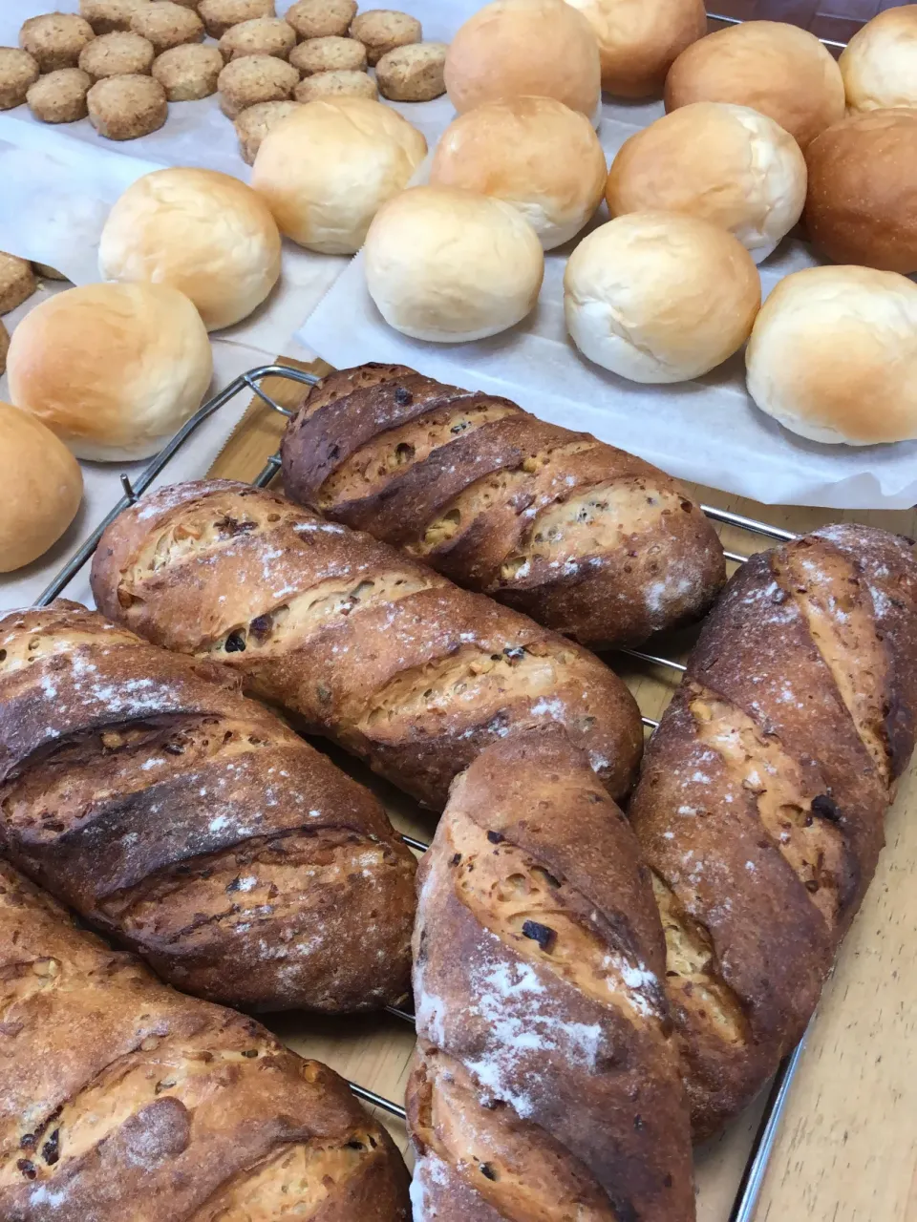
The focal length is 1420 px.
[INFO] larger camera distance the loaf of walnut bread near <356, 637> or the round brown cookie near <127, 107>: the round brown cookie
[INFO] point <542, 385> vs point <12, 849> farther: point <542, 385>
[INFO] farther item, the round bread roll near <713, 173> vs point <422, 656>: the round bread roll near <713, 173>
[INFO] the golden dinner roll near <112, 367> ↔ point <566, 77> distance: 0.25 m
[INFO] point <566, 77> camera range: 0.65 m
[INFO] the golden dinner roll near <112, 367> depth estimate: 0.58 m
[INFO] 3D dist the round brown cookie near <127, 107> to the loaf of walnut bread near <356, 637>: 0.37 m
